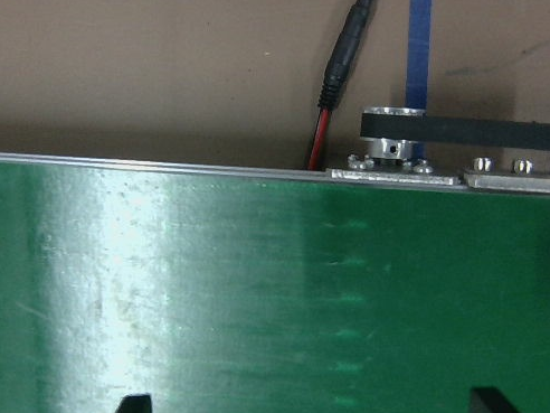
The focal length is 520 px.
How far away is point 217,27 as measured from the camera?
0.261m

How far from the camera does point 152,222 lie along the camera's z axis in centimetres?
21.4

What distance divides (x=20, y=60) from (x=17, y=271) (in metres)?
0.121

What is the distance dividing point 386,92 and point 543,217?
0.099 meters

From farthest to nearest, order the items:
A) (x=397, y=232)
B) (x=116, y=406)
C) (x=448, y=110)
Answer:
(x=448, y=110) > (x=116, y=406) > (x=397, y=232)

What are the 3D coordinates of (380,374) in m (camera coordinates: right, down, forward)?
(0.043, 0.068, 0.211)

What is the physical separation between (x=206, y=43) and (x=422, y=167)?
0.430 feet

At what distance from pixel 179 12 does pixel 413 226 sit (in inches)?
6.32

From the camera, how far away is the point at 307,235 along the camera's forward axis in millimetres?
205

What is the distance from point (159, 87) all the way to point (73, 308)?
119mm

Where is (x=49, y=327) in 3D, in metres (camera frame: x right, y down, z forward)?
(-0.101, 0.054, 0.230)

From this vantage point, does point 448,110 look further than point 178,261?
Yes

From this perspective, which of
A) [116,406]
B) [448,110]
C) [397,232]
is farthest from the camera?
[448,110]

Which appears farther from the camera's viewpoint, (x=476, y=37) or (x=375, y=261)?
(x=476, y=37)

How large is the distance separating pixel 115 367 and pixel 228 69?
15.3 cm

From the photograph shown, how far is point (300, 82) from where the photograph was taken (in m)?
0.259

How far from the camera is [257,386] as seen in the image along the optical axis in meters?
0.219

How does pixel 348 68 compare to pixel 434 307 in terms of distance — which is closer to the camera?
pixel 434 307

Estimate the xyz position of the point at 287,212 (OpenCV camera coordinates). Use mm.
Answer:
(5, 2, 204)

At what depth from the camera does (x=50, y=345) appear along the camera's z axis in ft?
0.760

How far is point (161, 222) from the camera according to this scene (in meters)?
0.213

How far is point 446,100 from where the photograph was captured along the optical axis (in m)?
0.251

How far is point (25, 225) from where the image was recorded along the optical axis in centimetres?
22.3
